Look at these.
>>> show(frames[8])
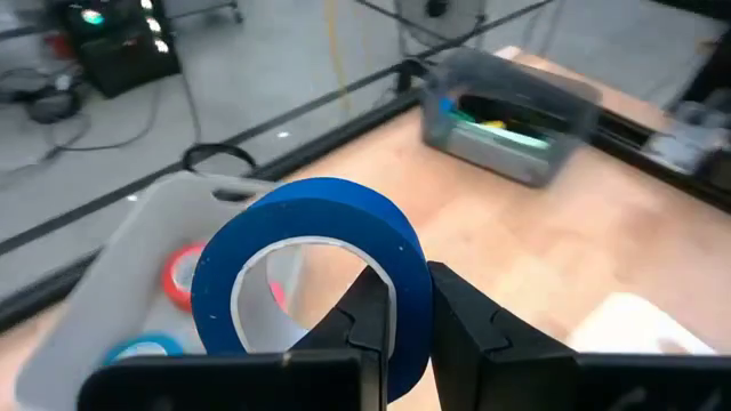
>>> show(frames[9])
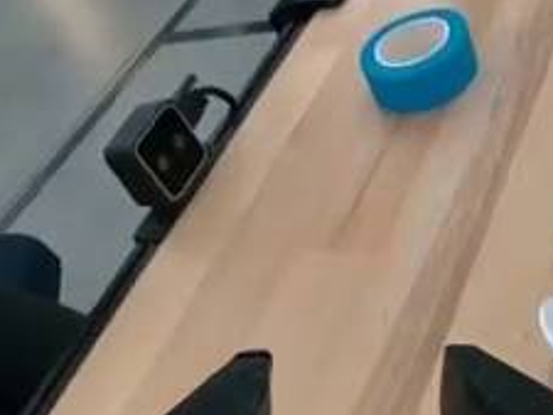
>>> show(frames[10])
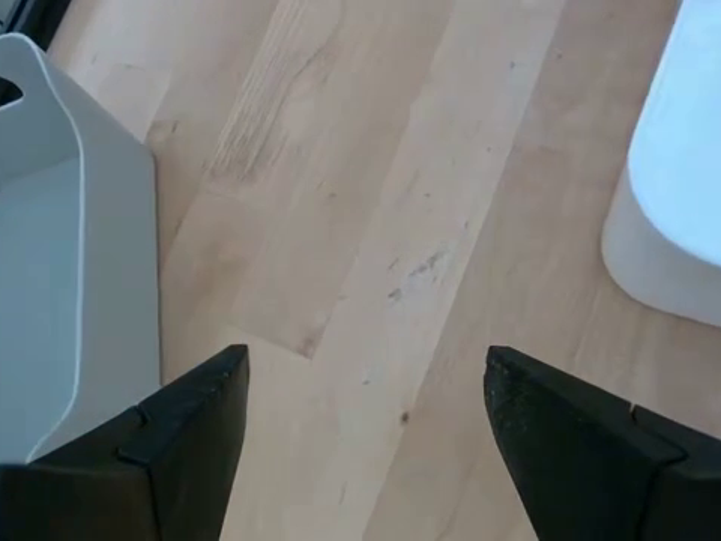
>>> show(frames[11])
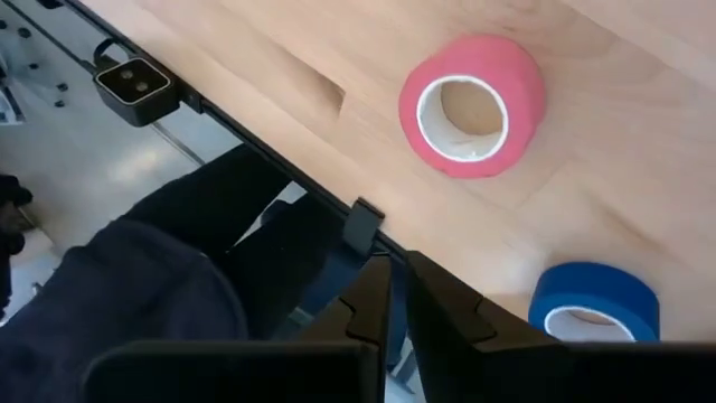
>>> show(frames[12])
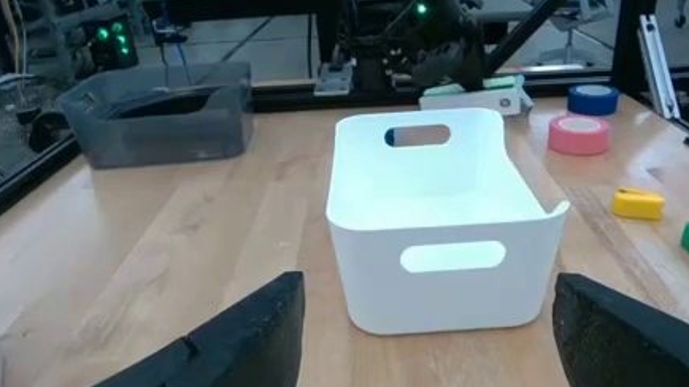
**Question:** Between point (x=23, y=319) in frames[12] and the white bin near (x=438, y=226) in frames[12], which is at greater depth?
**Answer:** point (x=23, y=319) in frames[12]

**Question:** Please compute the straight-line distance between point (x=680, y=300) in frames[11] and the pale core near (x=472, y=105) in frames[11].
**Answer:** around 5.9 inches

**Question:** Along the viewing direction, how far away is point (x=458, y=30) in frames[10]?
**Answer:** around 9.1 inches

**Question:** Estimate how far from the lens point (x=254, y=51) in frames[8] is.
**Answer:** around 95.8 inches

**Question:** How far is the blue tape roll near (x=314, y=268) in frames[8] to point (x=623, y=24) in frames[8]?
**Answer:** around 142.5 inches

